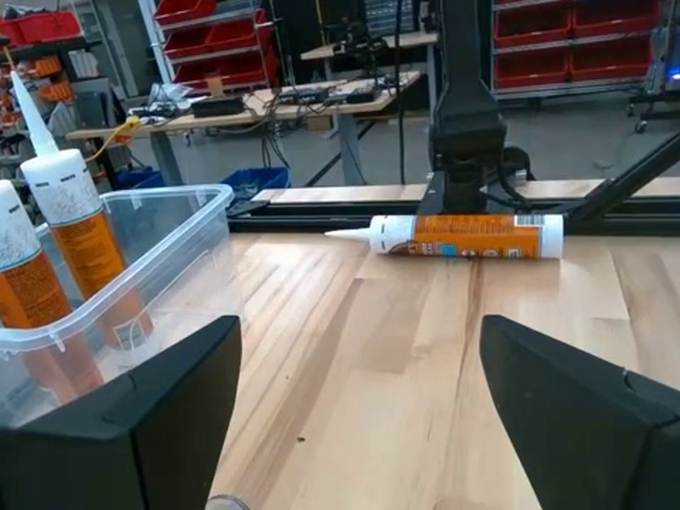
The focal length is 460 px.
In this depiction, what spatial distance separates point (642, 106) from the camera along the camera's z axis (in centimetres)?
378.5

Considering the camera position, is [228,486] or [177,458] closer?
[177,458]

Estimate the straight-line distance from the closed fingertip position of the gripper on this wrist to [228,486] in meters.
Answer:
0.278

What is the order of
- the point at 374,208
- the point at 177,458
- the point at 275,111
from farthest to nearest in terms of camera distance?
the point at 275,111
the point at 374,208
the point at 177,458

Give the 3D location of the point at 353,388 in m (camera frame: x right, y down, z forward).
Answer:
(0.011, 0.116, 0.397)

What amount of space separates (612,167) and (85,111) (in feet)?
10.153

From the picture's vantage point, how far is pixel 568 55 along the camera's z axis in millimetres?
3937

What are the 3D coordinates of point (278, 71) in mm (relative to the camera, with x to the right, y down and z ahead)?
(-617, -1826, 4549)

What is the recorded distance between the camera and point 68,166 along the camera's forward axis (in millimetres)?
375

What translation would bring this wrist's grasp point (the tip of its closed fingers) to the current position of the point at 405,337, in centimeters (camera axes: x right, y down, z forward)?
(5.7, 6.0, 33.6)

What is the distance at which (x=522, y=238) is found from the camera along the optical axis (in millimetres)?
506

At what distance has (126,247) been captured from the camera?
0.517 metres

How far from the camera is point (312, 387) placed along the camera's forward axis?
405 millimetres

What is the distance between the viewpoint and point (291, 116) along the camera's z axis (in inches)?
74.89

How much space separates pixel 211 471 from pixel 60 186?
37.0 cm

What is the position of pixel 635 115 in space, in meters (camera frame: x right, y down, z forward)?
(2.300, -1.088, 3.641)

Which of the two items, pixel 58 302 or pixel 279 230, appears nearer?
pixel 58 302

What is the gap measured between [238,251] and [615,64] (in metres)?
4.298

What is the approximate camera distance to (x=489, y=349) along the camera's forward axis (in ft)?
0.342

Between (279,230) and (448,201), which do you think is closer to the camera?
(448,201)

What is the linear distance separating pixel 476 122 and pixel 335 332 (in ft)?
0.963

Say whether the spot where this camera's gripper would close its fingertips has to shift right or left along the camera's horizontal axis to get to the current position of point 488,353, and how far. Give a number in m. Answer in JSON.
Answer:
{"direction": "right", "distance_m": 0.028}

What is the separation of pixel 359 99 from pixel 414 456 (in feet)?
5.734

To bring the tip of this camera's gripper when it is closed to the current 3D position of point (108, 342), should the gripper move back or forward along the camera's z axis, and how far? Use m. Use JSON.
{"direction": "forward", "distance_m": 0.200}

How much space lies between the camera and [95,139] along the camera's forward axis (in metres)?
2.507

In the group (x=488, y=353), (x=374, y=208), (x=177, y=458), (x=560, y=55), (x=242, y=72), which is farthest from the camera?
(x=242, y=72)

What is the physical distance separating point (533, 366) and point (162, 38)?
5.573 metres
